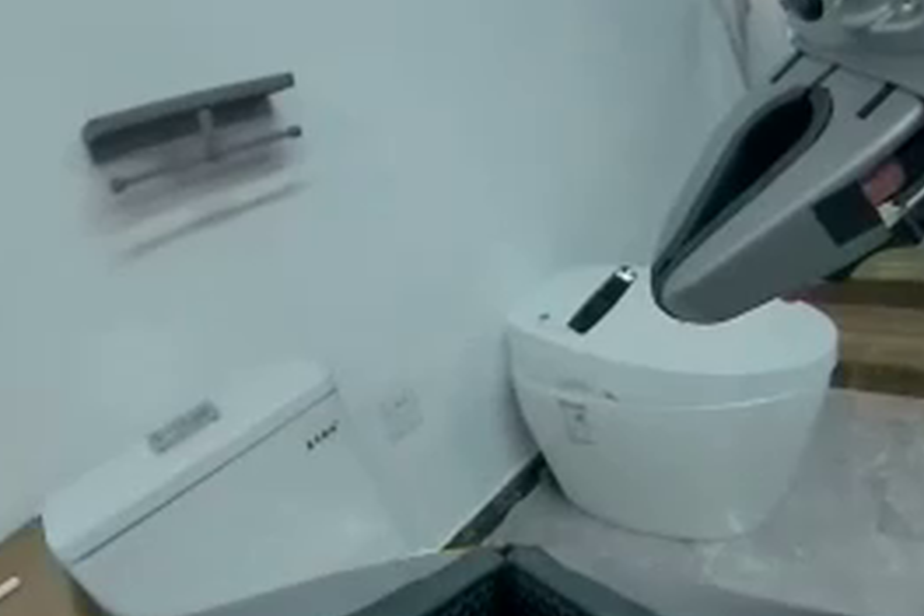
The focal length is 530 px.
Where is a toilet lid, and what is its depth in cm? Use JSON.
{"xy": [635, 355], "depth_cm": 96.5}
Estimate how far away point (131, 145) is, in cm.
63.8
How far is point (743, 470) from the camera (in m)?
0.945
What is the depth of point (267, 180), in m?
0.803
